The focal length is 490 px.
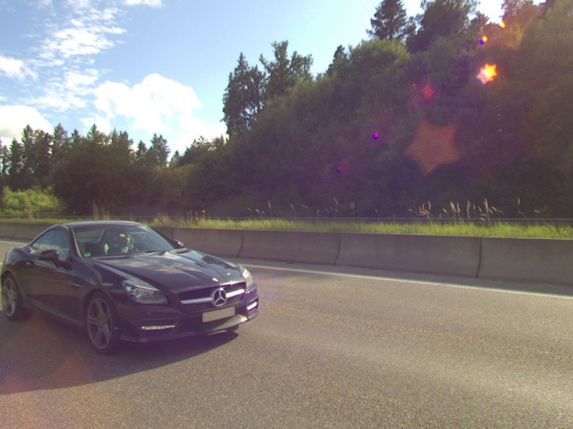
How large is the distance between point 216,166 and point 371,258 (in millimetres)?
42736

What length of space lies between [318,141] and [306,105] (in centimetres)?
335

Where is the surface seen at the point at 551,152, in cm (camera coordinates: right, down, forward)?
(1529, -350, 2785)

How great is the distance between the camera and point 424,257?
417 inches

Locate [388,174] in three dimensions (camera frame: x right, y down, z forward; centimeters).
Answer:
(829, -322, 3956)

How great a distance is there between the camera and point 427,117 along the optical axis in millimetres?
33298

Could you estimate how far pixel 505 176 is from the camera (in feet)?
103

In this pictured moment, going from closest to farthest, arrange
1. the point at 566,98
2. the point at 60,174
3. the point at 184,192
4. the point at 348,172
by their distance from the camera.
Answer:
the point at 566,98
the point at 348,172
the point at 184,192
the point at 60,174

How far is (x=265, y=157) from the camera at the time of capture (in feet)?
150

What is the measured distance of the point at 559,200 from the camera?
27.4 metres

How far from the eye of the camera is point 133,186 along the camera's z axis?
6368 cm

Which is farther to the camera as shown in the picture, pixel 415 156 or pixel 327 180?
pixel 327 180

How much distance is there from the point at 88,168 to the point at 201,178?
21.0 m

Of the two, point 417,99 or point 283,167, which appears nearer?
point 417,99

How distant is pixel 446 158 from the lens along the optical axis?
31.3 metres

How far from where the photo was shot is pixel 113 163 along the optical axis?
211ft

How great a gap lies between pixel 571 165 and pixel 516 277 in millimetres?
22223

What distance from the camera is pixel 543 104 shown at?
27.7 metres

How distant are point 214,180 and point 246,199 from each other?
4.90 meters

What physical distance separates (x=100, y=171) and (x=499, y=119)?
58.7m

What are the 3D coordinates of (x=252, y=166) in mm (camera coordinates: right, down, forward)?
(-3559, -4950, 51383)

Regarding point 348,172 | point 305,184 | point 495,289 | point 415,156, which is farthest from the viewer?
point 305,184

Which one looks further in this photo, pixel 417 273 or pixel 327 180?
pixel 327 180
